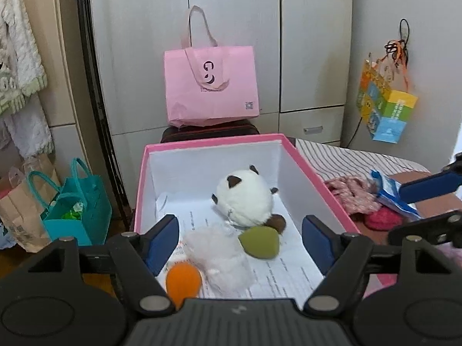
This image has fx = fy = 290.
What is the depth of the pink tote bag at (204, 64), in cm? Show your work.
Actual size ≈ 31.3 cm
Opposite edges: (164, 69), (254, 60)
Apparent size = √((254 - 164)² + (69 - 60)²) = 90 px
Distance = focal length · actual size / apparent size = 290 · 31.3 / 90 = 100.9 cm
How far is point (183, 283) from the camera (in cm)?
28.2
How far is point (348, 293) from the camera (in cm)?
6.1
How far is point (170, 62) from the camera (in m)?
0.93
